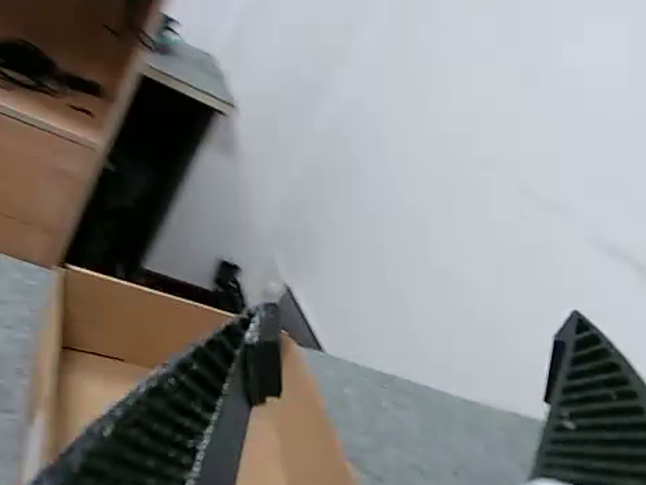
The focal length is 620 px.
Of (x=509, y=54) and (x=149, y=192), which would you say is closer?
(x=509, y=54)

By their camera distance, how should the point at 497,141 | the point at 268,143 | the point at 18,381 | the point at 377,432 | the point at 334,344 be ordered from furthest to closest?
the point at 268,143, the point at 334,344, the point at 497,141, the point at 377,432, the point at 18,381

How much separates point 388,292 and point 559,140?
1.389 feet

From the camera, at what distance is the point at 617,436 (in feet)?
0.314

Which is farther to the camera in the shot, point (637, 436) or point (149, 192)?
point (149, 192)

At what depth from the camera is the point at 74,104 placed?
118.2 centimetres

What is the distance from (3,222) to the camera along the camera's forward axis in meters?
1.050

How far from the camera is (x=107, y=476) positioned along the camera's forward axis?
0.082 meters

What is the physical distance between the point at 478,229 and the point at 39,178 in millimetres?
751

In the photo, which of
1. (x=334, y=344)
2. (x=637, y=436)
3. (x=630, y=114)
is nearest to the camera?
(x=637, y=436)

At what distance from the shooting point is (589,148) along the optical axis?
34.87 inches

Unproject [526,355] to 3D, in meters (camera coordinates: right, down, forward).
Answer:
(0.284, 0.157, 0.889)

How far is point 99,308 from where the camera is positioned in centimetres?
48.4

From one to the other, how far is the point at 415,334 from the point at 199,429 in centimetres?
102.6

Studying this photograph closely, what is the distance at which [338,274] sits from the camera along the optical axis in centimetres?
135.3

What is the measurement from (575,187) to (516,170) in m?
0.118

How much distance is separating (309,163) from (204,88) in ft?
1.424

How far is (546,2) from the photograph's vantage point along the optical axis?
1.049 metres

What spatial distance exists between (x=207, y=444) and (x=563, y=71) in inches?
39.51

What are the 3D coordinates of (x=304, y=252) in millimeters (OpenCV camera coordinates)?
(-45, 25, 1516)

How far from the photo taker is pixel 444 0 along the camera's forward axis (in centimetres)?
131.5

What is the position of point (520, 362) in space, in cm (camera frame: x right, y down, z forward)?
(27.8, 16.8, 89.6)
